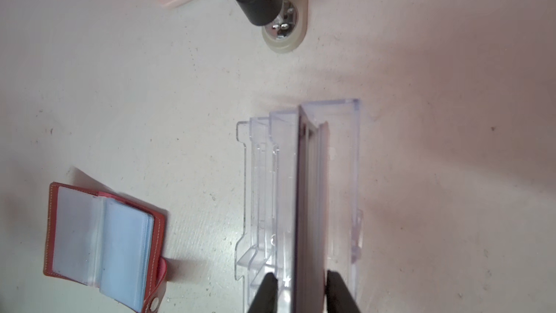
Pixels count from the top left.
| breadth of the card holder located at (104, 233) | 10.7 cm |
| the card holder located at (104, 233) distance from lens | 26.9 cm |
